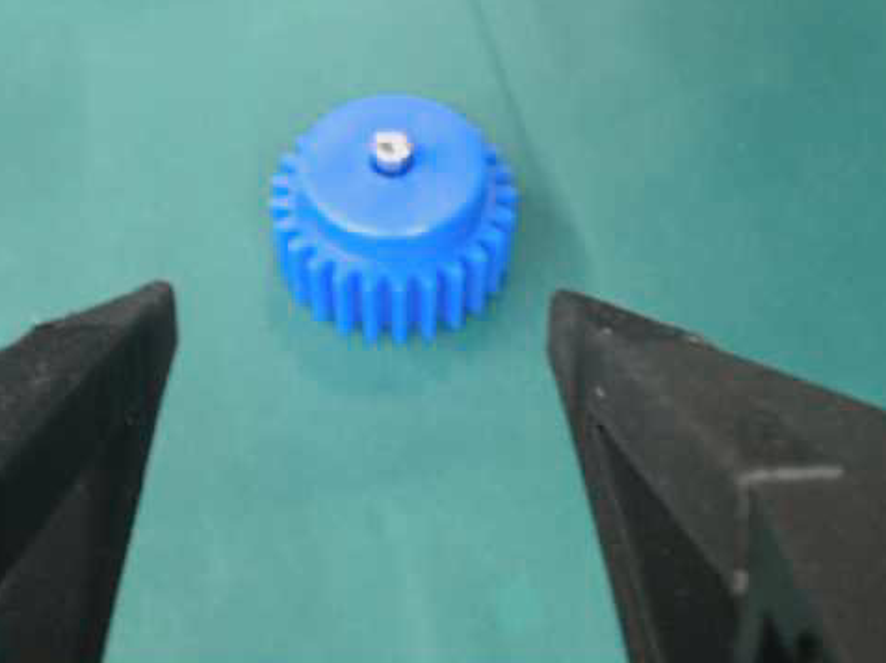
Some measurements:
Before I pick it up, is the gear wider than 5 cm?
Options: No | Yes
Yes
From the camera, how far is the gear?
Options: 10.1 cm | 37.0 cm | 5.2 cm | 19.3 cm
37.0 cm
